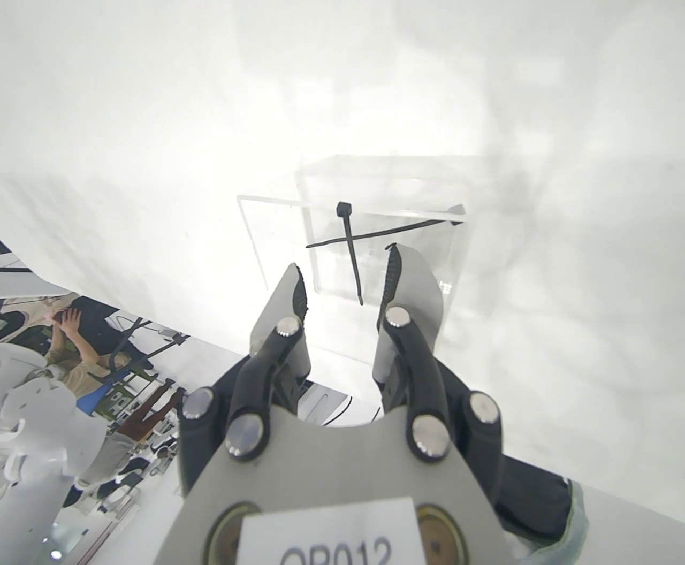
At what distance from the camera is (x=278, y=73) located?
0.108 m

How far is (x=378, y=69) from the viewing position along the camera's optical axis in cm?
9.4

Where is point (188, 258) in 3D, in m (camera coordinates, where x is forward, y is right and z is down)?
(0.227, -0.150, -0.010)

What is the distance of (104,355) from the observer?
1.845 metres

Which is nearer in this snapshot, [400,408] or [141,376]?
[400,408]

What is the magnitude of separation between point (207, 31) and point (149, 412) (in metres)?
6.153

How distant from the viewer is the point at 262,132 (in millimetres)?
127

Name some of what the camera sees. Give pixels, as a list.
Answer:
- clear box [385, 176]

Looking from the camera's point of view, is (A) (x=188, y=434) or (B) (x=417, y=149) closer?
(A) (x=188, y=434)

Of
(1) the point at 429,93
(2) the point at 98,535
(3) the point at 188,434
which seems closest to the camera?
(3) the point at 188,434

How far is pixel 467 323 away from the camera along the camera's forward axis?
146mm

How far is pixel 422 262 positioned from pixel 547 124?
2.51 inches

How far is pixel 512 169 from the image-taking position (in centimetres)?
9.6

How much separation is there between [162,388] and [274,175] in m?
5.513

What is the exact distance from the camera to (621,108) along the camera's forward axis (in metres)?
0.076

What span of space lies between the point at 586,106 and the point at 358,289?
0.120 m

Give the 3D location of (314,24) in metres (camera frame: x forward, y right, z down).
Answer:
(0.093, -0.012, -0.095)

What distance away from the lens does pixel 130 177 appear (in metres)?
0.191
